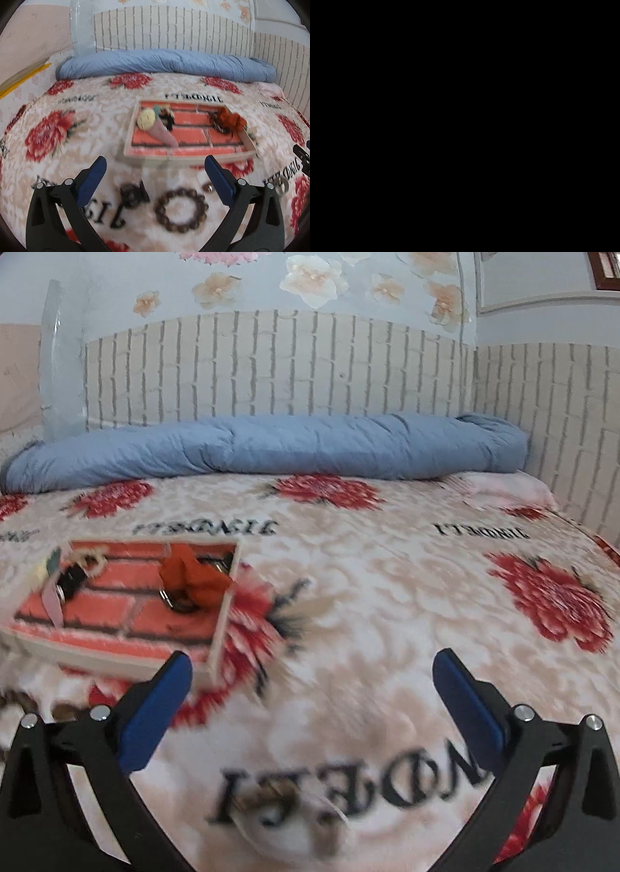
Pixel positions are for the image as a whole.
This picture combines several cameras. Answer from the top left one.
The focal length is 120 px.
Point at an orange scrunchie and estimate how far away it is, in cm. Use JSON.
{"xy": [230, 120], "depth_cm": 28.2}
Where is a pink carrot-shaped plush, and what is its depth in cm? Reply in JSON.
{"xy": [165, 133], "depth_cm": 28.7}
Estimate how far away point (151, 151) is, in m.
0.27
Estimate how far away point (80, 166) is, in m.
0.23
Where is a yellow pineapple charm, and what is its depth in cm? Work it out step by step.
Location: (146, 119)
Edges: (140, 129), (152, 108)
Size in the image = sqrt((152 - 140)^2 + (129 - 108)^2) = 24 px
Physical size ≈ 6.1 cm
Distance = focal length * physical size / size in the image = 120 * 6.1 / 24 = 30.5 cm
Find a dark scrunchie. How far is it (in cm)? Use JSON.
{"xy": [168, 119], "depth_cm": 32.3}
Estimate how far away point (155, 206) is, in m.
0.18
